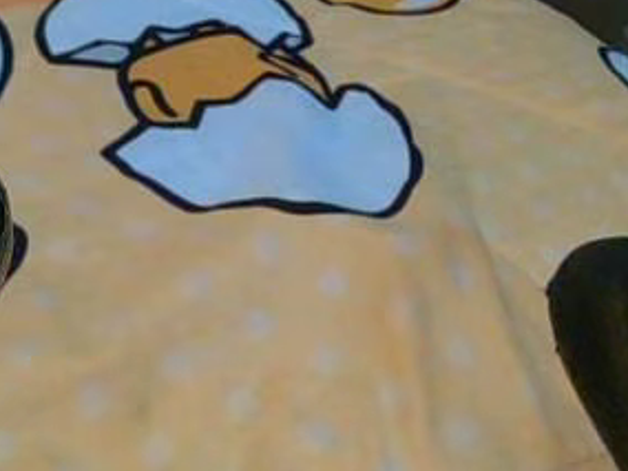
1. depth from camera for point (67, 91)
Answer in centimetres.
38.7
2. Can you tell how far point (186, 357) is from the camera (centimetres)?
27.9
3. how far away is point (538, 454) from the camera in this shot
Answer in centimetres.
28.2
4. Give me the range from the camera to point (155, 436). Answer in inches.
10.1
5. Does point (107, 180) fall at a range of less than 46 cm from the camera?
Yes
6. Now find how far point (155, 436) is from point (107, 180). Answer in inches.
4.7
